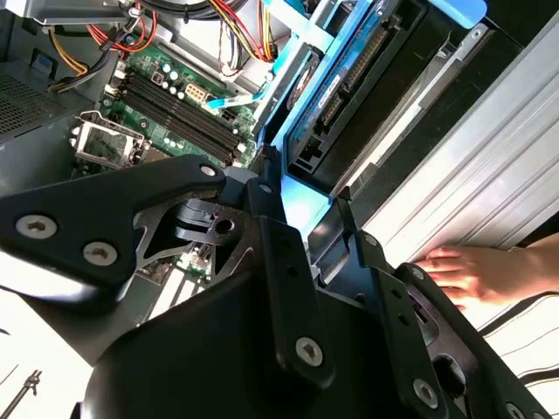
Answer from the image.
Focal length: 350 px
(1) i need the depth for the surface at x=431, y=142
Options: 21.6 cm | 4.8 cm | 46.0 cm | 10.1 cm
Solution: 21.6 cm
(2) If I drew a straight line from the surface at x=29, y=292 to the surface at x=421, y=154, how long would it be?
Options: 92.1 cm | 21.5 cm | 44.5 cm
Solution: 21.5 cm
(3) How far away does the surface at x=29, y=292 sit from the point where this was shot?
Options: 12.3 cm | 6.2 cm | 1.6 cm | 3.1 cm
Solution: 6.2 cm
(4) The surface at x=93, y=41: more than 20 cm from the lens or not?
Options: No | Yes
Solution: Yes
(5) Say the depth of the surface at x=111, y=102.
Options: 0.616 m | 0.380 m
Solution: 0.380 m
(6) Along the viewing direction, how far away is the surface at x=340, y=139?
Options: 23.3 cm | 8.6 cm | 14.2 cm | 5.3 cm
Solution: 14.2 cm
